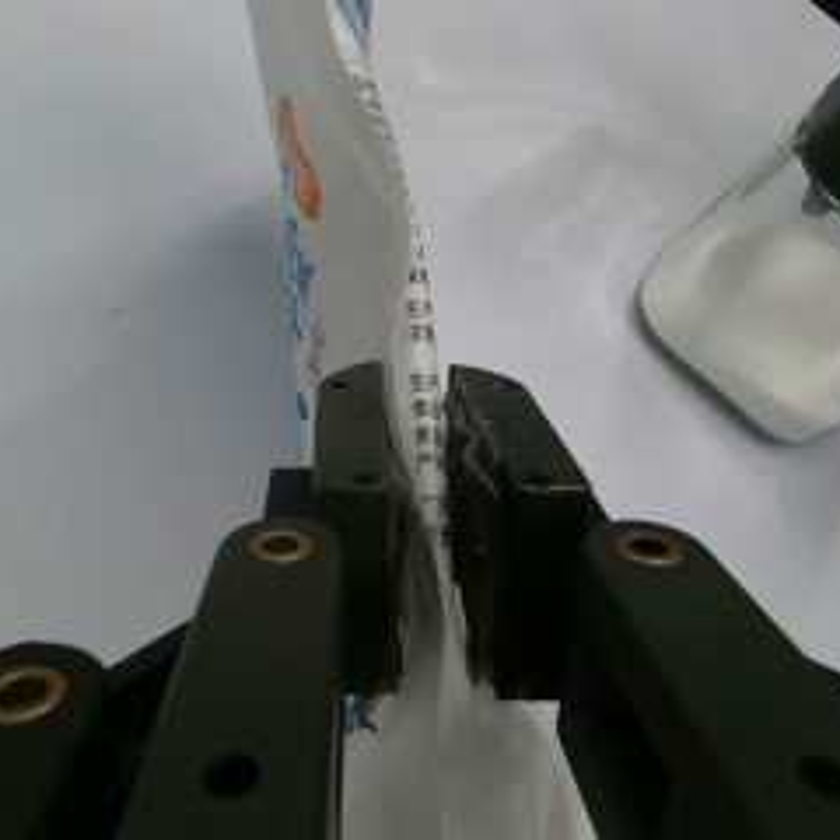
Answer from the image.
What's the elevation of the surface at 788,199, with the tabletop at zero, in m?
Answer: Approx. 0.058 metres
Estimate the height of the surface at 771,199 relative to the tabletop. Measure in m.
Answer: Approx. 0.055 metres
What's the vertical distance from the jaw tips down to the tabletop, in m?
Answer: Approx. 0.052 metres
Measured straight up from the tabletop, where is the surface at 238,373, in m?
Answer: Approx. 0.000 metres
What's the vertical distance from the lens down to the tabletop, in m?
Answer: Approx. 0.140 metres
